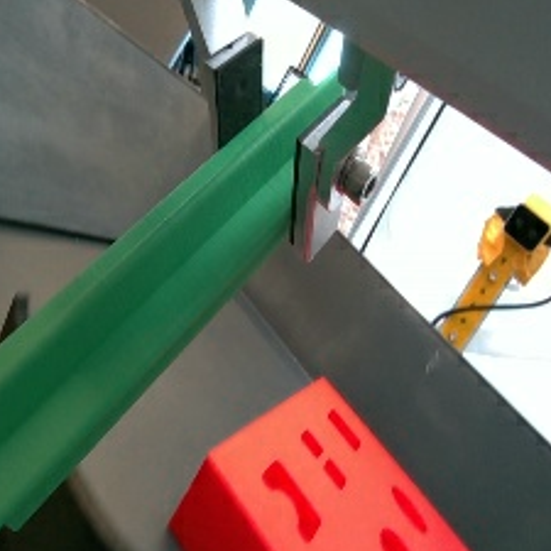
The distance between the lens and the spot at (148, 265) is 11.3 centimeters.
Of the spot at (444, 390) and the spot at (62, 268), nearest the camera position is the spot at (62, 268).
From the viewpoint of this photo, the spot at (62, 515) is 14.9 centimeters away.
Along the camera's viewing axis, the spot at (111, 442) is 25.1 centimeters out.
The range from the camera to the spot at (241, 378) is 42.0 centimeters.
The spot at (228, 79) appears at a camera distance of 12.8 centimeters.
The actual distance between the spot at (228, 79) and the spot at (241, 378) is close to 32.2 centimeters.
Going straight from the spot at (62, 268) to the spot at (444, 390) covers 45.3 centimeters.
